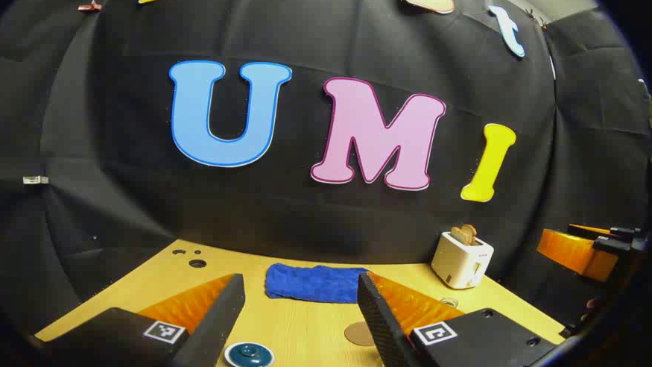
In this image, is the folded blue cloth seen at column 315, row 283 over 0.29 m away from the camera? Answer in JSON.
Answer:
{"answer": true}
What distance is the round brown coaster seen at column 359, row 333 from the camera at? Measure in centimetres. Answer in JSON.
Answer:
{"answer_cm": 42.2}
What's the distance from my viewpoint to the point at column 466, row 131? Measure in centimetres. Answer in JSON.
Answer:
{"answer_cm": 65.9}
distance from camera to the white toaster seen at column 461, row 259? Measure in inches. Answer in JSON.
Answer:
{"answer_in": 24.0}
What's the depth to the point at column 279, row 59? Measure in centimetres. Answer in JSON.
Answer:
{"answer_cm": 54.9}
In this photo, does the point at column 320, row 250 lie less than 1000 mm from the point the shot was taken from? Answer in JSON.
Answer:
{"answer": true}
